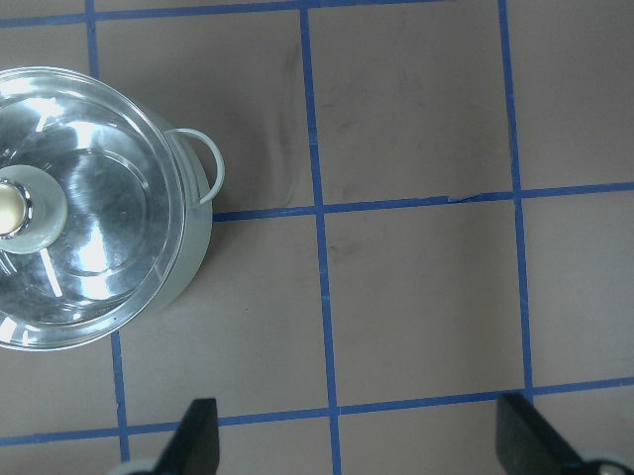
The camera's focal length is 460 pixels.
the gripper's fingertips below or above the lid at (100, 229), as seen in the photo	below
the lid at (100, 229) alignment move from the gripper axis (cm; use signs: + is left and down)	24, -4
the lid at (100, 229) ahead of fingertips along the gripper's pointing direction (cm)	33
